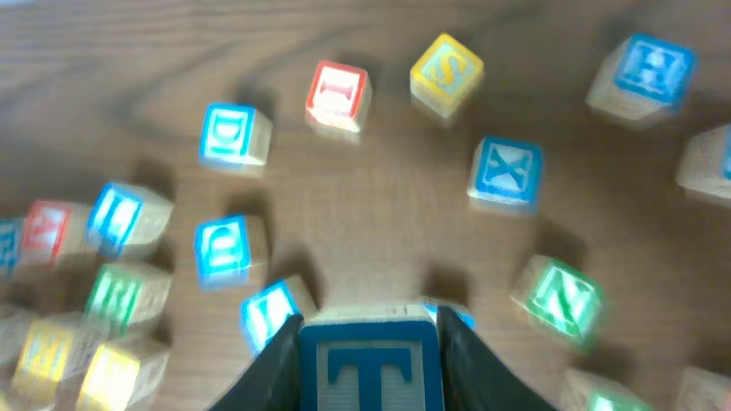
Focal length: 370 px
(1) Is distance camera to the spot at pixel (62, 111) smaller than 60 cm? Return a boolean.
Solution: True
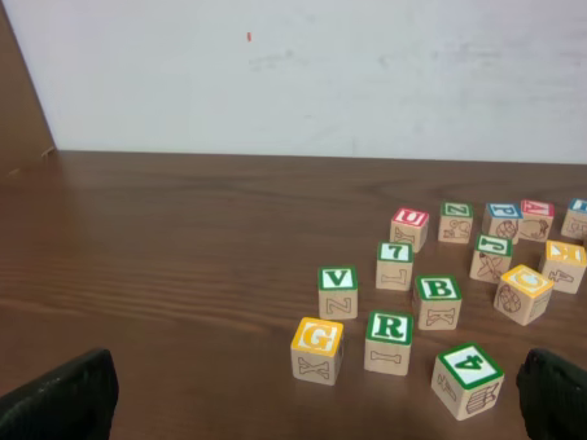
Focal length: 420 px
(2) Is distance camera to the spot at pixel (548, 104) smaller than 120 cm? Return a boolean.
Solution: True
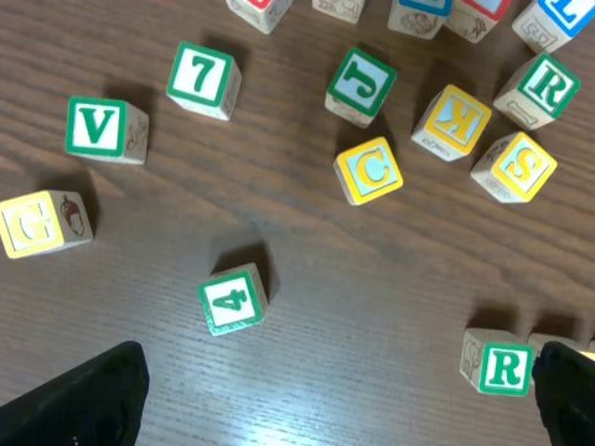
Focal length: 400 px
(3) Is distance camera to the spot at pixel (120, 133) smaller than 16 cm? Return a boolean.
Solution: False
